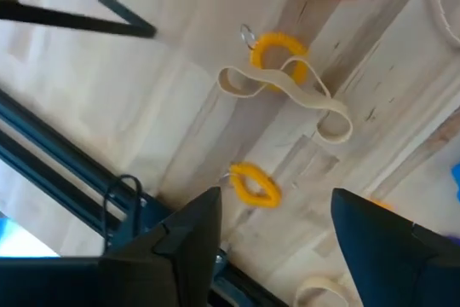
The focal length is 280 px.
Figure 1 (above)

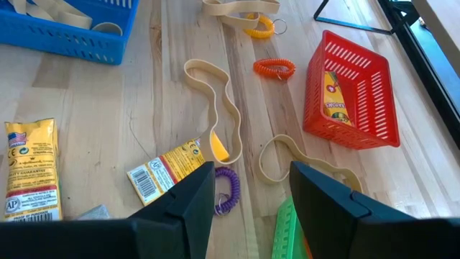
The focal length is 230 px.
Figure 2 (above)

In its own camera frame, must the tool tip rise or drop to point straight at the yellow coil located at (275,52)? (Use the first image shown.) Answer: up
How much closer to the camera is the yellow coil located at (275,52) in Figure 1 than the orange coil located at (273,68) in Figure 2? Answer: 4 inches
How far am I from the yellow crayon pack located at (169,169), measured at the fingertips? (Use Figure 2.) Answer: 5 inches
